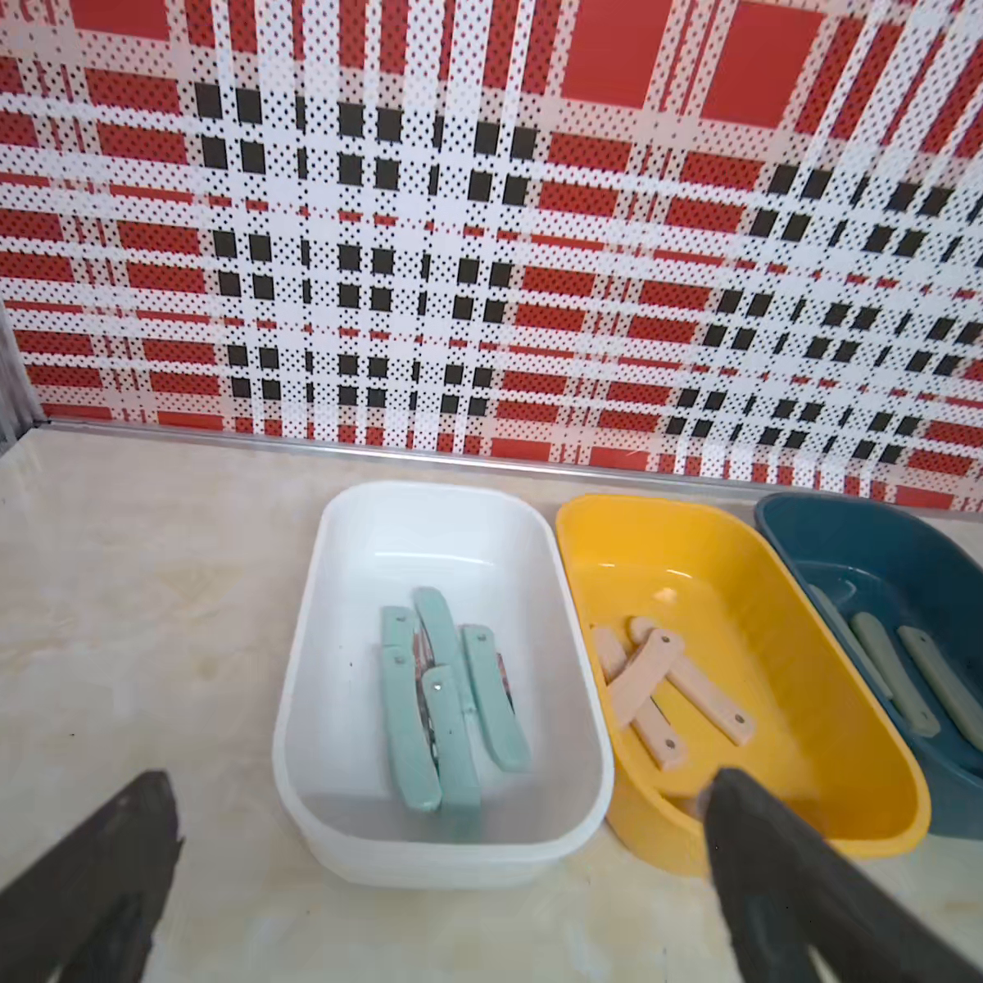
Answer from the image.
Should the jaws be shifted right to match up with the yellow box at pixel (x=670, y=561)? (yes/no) Yes.
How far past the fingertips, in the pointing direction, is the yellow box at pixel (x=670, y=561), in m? Roughly 0.323 metres ahead of the tips.
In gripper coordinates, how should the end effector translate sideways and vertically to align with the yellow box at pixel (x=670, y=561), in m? Move 0.201 metres to the right and 0.174 metres down.
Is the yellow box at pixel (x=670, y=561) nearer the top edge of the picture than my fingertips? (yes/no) Yes.
